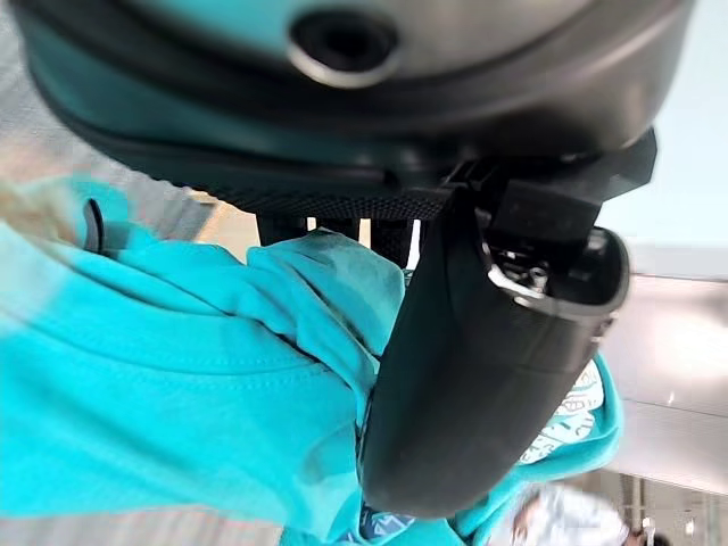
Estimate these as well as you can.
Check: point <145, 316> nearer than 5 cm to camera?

no

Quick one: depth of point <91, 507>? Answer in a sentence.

Along the camera's viewing axis, point <91, 507> is 10.2 cm out.

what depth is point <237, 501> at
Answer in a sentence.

From where the picture was taken, point <237, 501> is about 10.5 cm away.

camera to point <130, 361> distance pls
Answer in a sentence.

In this image, the depth of point <130, 361> is roughly 10.1 cm.

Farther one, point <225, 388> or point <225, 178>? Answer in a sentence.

Between point <225, 178> and point <225, 388>, the one that lies farther from the camera is point <225, 388>.

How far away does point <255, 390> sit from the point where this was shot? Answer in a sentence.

The camera sees point <255, 390> at a depth of 10.2 cm.

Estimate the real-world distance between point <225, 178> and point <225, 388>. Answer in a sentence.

The estimated distance from point <225, 388> to point <225, 178> is 6.4 cm.

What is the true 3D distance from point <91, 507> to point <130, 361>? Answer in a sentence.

Point <91, 507> and point <130, 361> are 4.7 cm apart.

